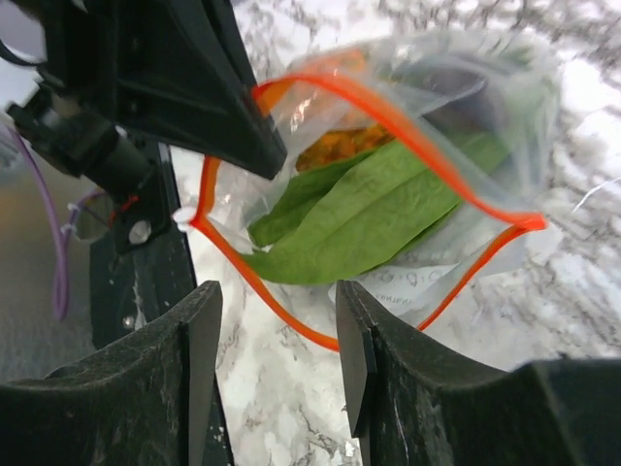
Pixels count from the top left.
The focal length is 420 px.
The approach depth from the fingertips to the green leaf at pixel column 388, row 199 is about 12 centimeters.
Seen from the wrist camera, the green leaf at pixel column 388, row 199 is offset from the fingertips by 7 centimeters to the right.
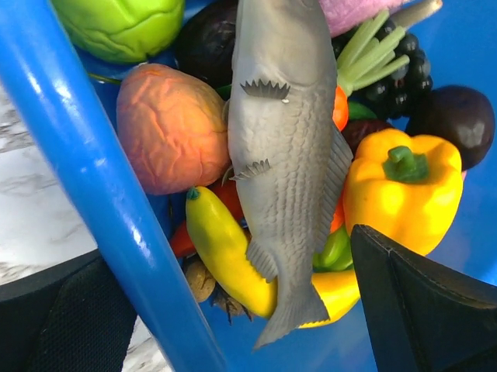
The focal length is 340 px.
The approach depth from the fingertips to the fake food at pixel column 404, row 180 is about 5 centimeters.
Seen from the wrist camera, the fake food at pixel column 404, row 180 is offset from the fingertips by 9 centimeters to the right.
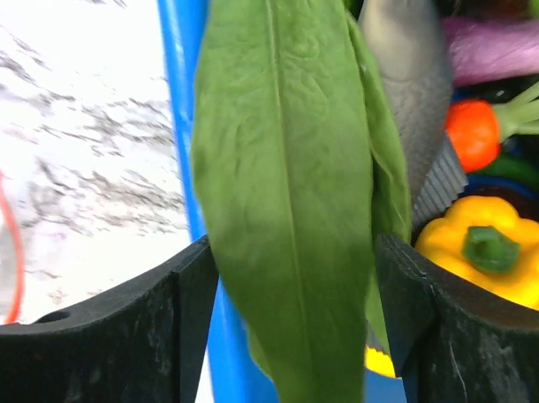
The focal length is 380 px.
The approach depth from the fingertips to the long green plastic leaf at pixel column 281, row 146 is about 2 centimeters.
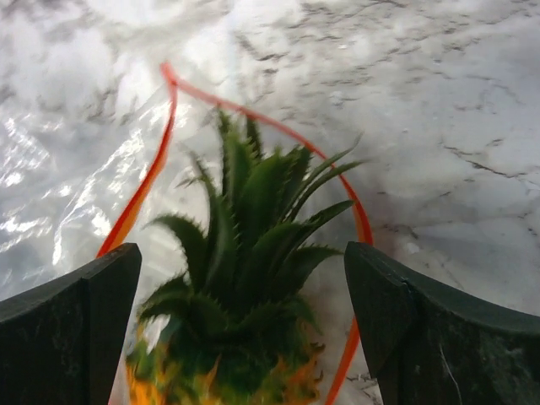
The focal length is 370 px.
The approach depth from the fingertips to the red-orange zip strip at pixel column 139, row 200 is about 10 centimeters.
